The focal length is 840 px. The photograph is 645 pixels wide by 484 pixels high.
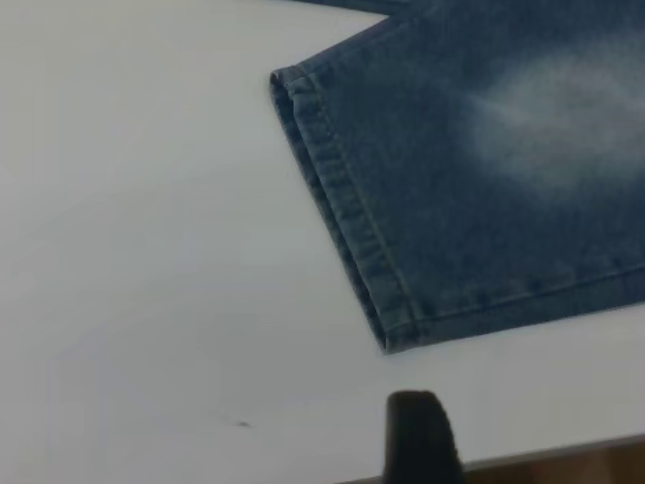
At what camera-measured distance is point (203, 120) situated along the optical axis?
18.97 inches

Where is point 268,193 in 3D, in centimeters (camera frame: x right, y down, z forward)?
(-3.0, -2.6, 45.7)

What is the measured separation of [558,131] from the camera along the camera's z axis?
0.463 meters

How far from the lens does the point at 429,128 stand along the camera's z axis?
46.9 centimetres

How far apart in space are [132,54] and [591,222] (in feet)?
0.916

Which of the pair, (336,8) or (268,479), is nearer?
(268,479)

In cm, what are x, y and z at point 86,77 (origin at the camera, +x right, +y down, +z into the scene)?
(-13.8, -9.6, 49.3)

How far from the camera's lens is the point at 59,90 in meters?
0.487

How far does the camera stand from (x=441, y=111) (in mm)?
474

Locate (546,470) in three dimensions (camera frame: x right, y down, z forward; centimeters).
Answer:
(10.1, 10.4, 38.8)

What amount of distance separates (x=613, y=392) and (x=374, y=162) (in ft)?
0.549

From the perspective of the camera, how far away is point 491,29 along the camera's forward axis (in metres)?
0.497

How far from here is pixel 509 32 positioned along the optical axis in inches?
19.53

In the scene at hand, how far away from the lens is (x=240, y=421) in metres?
0.386

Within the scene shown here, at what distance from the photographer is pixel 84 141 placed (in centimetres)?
46.8

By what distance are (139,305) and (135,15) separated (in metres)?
0.205

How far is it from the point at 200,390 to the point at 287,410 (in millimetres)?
42

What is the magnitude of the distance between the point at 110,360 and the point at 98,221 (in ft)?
0.267
